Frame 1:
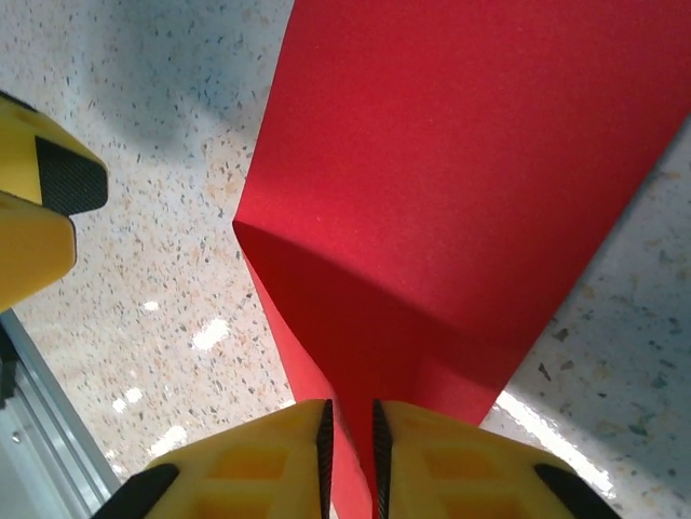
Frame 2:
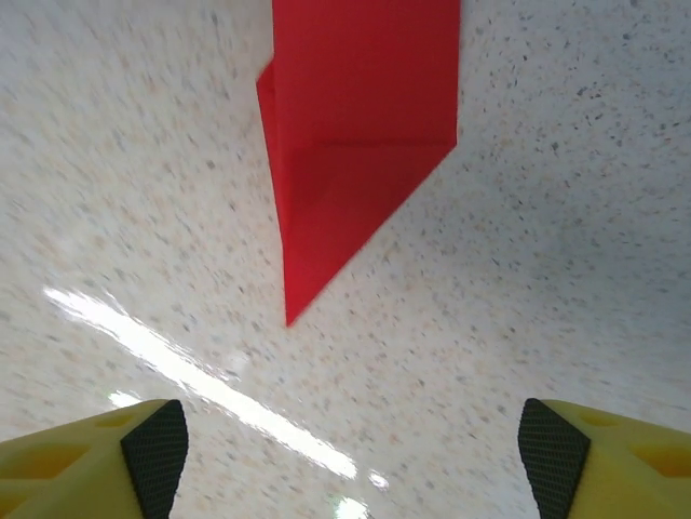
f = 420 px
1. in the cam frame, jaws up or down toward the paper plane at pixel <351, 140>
up
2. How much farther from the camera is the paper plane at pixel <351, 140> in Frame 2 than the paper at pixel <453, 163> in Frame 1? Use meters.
0.112 meters
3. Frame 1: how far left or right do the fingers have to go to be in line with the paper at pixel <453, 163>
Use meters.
right: 0.024 meters
